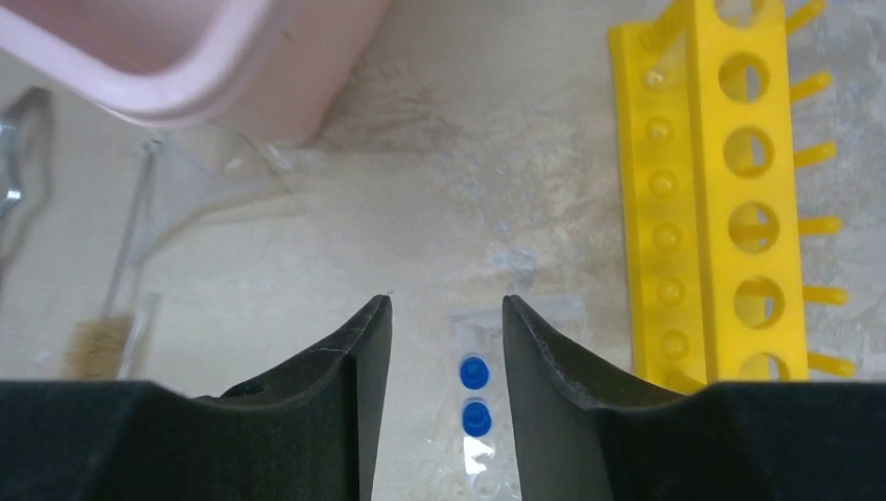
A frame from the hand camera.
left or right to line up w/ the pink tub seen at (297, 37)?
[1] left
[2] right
[1]
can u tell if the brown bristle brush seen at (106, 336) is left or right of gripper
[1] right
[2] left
[2]
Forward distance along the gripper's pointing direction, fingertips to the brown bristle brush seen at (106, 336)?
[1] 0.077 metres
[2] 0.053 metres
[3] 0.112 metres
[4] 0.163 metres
[2]
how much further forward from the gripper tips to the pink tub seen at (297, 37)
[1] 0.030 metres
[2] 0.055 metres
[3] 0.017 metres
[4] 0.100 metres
[4]
